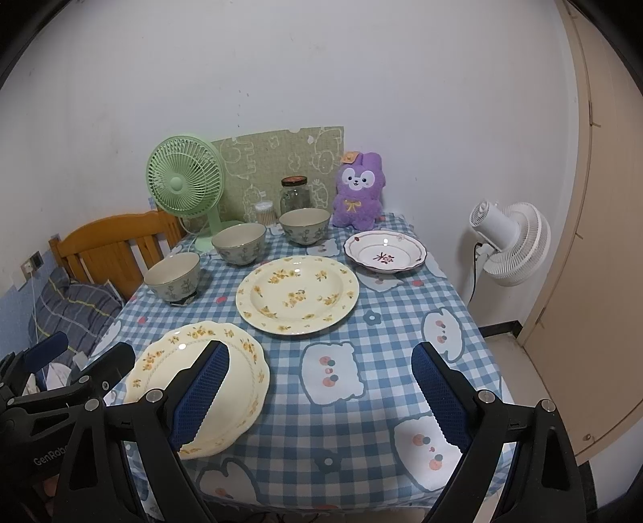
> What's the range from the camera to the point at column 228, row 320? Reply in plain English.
Maybe 400 mm.
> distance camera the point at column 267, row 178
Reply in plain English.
697 mm from the camera.
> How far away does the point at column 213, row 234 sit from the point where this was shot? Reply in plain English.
The camera is 663 mm from the point at column 213, row 234.
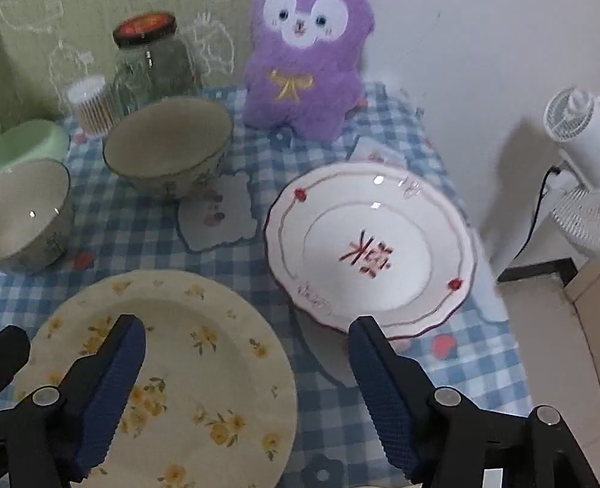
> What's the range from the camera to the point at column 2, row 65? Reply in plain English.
Maybe 356 mm.
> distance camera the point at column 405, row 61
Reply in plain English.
474 mm from the camera.
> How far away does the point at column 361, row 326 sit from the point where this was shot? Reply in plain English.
The camera is 110 mm from the point at column 361, row 326.
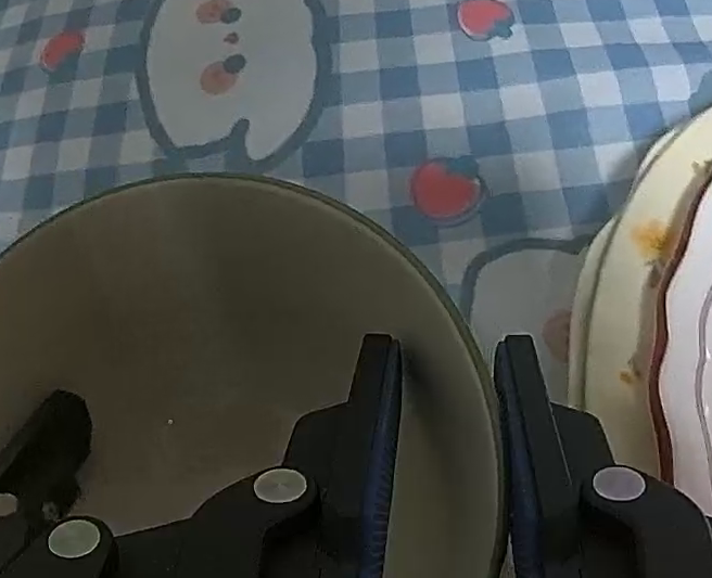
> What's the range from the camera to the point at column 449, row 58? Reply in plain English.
Maybe 239 mm.
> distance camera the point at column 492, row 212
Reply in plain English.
215 mm from the camera.
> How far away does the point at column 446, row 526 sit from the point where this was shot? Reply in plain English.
The camera is 109 mm from the point at column 446, row 526.
